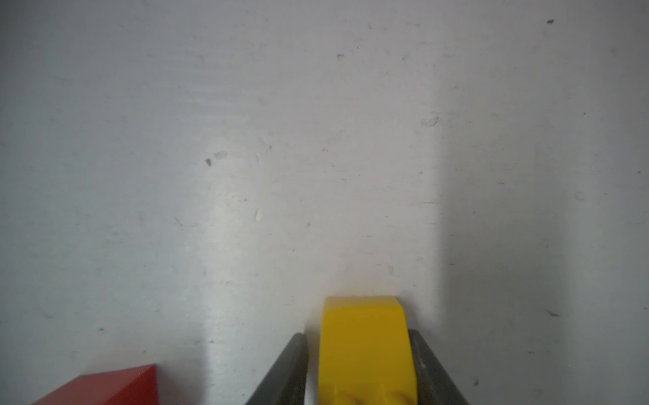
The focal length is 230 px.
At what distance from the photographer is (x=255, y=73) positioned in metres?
0.098

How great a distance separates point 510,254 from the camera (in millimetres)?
102

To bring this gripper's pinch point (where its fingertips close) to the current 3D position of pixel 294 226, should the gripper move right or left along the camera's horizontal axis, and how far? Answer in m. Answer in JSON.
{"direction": "left", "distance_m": 0.020}

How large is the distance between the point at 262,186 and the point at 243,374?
0.239 ft

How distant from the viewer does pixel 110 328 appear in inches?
3.63

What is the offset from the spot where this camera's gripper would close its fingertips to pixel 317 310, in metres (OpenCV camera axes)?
(-0.011, -0.010, 0.002)

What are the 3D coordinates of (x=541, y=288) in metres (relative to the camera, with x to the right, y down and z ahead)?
(0.095, 0.034, 0.102)

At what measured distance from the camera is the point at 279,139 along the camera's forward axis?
0.321 ft

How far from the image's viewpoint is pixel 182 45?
9.7cm

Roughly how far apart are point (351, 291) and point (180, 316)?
7.2 centimetres

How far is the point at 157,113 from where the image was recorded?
9.5 cm

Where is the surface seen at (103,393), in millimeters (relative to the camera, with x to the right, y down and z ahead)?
(-82, 63, 82)

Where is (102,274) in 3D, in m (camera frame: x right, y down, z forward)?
(-0.094, 0.026, 0.094)

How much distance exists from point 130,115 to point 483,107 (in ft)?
0.506

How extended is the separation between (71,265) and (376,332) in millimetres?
124

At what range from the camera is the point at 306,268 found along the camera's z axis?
9.6 centimetres

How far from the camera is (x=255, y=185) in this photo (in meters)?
0.097

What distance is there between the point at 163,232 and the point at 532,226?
162mm

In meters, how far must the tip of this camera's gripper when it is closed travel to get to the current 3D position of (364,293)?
0.019

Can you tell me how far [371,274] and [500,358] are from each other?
6.6 cm

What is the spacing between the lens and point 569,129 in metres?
0.105
